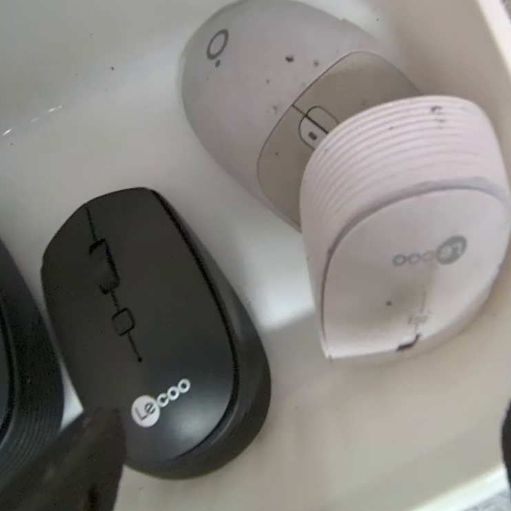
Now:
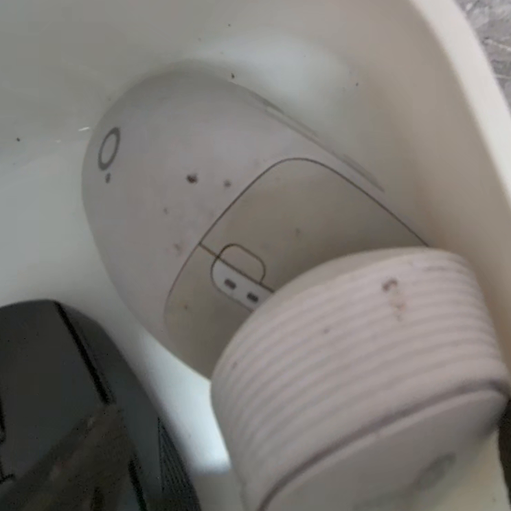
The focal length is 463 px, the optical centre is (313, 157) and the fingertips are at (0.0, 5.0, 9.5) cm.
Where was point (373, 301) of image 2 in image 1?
[424, 116]
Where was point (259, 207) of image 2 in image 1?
[337, 82]
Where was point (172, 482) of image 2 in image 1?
[246, 334]
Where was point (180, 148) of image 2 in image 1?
[281, 38]
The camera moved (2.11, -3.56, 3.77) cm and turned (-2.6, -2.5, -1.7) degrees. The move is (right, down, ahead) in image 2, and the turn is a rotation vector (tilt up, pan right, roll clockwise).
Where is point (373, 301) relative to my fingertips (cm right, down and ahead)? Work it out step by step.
Same point in image 1: (424, 116)
Lens distortion: small
Without the rotation = (424, 116) rotated by (2.6, 2.5, 1.7) degrees = (448, 98)
Disparity in y = 98 - 301 = -203 px
Pixels from centre = 98 - 157 = -59 px
Depth = (focal length * move down - pixels from centre * move ahead) / disparity = (463 * (-3.56) - (-59) * 3.77) / (-203) = (-1648.28 - (-222.43)) / (-203) = -1425.85 / (-203) = 7.0 cm
Right of the camera = (x - centre x) * depth / focal length = (373 - 313) * 7.0 / 463 = 0.9 cm
Down from the camera = (y - centre y) * depth / focal length = (301 - 157) * 7.0 / 463 = 2.2 cm
Offset = (right, down, depth) - fingertips = (0.9, 2.2, 7.0) - (0.0, 5.0, 9.5) = (0.9, -2.8, -2.5) cm
Is that point where the fingertips would close? no
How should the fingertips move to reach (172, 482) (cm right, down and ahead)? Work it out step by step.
Same point in image 1: (246, 334)
Lens distortion: small
Without the rotation = (246, 334) rotated by (2.6, 2.5, 1.7) degrees = (263, 308)
Disparity in y = 308 - 482 = -174 px
Pixels from centre = 308 - 157 = 151 px
Depth = (focal length * move down - pixels from centre * move ahead) / disparity = (463 * (-3.56) - 151 * 3.77) / (-174) = (-1648.28 - 569.27) / (-174) = -2217.55 / (-174) = 12.7 cm
Right of the camera ~ -3.9 cm
Down from the camera ~ 8.3 cm
Offset = (right, down, depth) - fingertips = (-3.9, 8.3, 12.7) - (0.0, 5.0, 9.5) = (-3.9, 3.3, 3.2) cm
Is that point where the fingertips would close? no
